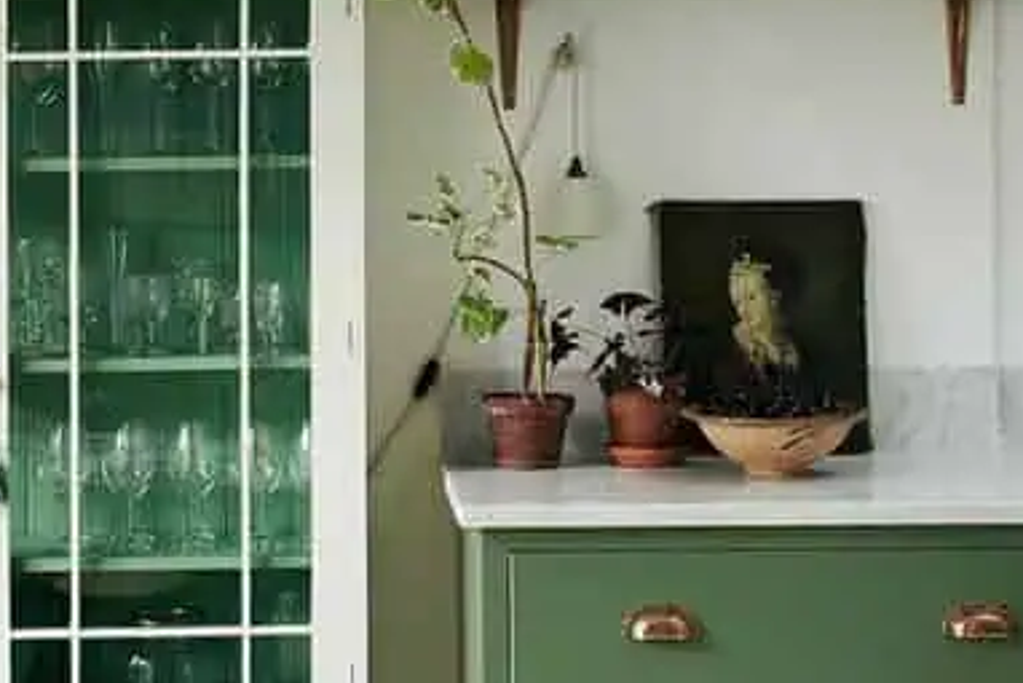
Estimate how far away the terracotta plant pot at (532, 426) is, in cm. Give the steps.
Edge pixels: (480, 406), (573, 406)
Physical size ≈ 14.5 cm
Apparent size = 573 - 480 = 93 px
Focal length ≈ 2220 px
Distance from the camera = focal length × physical size / apparent size = 2220 × 14.5 / 93 = 346.1 cm
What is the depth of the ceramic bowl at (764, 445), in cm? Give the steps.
Edge pixels: (696, 428), (854, 427)
Physical size ≈ 22.9 cm
Apparent size = √((854 - 696)² + (428 - 427)²) = 158 px
Distance from the camera = focal length × physical size / apparent size = 2220 × 22.9 / 158 = 321.8 cm
